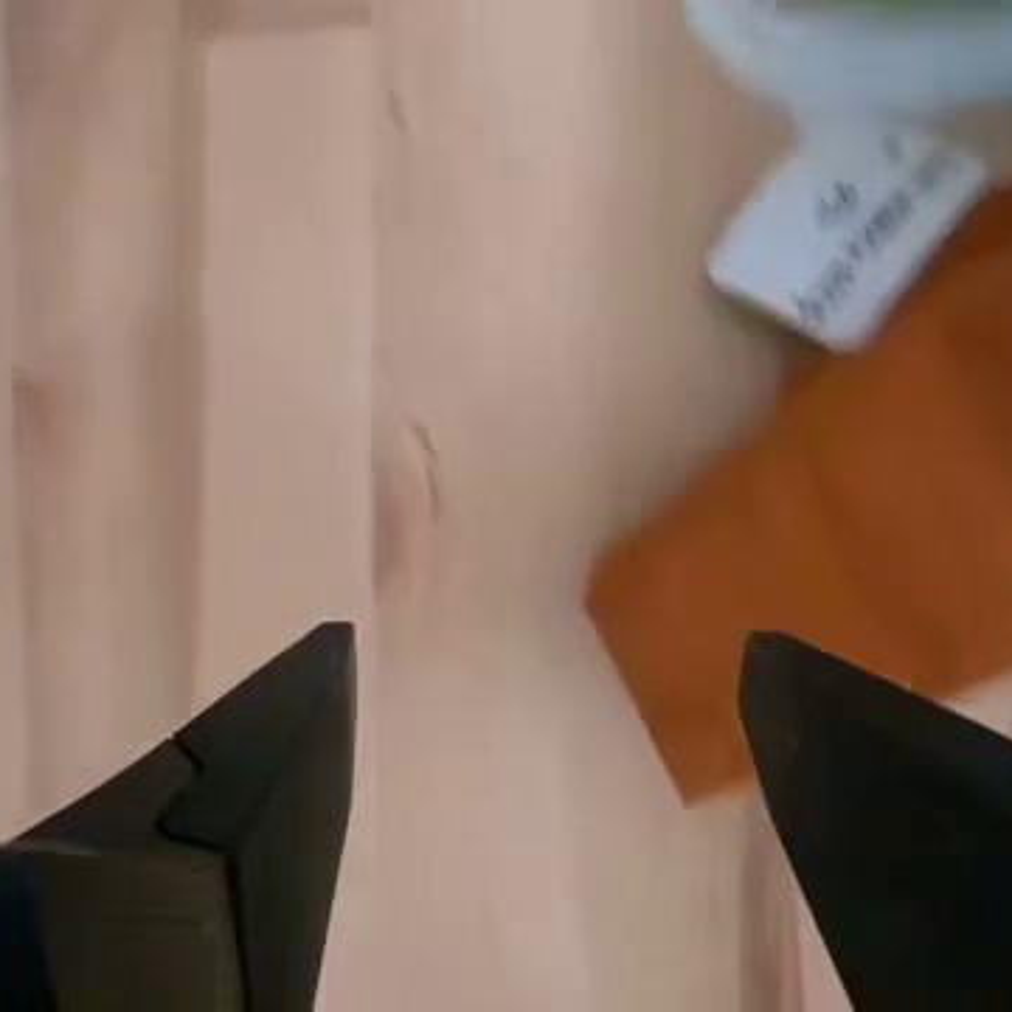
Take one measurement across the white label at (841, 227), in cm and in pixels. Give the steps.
True size ≈ 4.7 cm
Edge pixels: (776, 313), (914, 132)
Size in pixels = sqrt((914 - 776)^2 + (313 - 132)^2) = 228 px
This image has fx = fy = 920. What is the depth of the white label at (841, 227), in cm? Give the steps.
Distance = focal length * true size / size in pixels = 920 * 4.7 / 228 = 19.0 cm
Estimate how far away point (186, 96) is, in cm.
21.6
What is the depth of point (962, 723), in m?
0.081
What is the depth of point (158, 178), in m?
0.218
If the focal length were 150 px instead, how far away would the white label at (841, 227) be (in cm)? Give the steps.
Distance = focal length * true size / size in pixels = 150 * 4.7 / 228 = 3.1 cm
